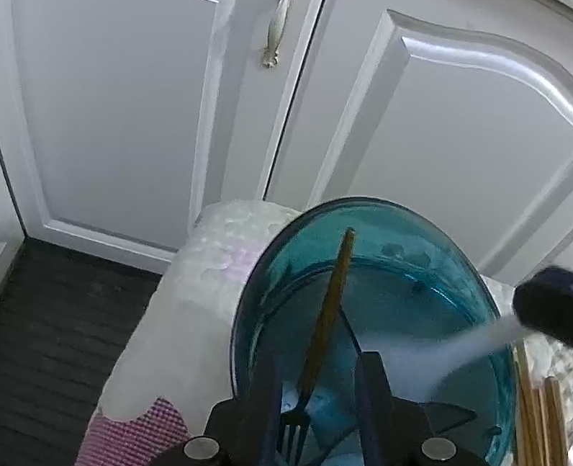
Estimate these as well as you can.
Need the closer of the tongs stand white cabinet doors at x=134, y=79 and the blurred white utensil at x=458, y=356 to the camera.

It looks like the blurred white utensil is nearer.

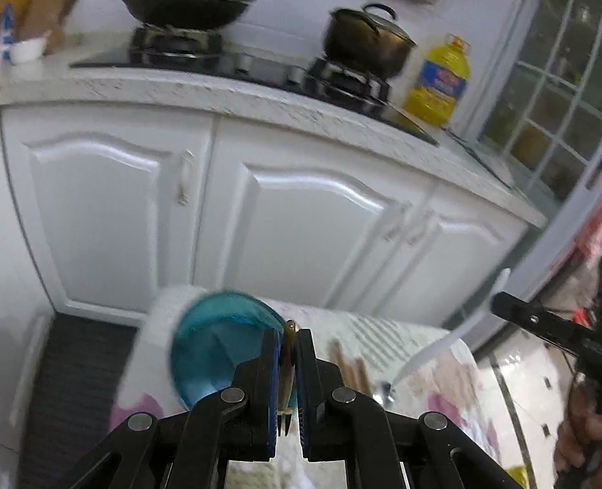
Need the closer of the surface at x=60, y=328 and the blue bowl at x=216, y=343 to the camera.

It looks like the blue bowl at x=216, y=343 is nearer.

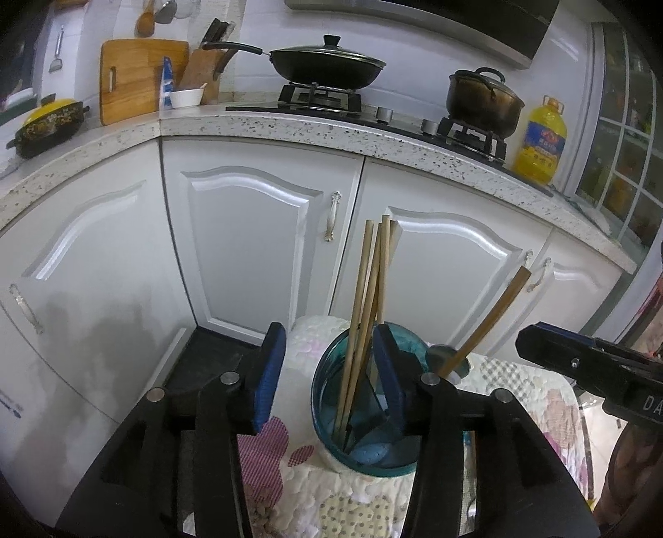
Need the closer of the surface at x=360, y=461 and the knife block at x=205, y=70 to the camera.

It looks like the surface at x=360, y=461 is nearer.

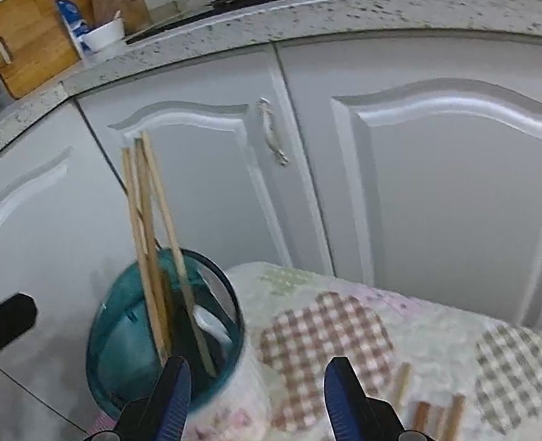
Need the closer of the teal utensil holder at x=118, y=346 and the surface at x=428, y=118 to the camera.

It looks like the teal utensil holder at x=118, y=346 is nearer.

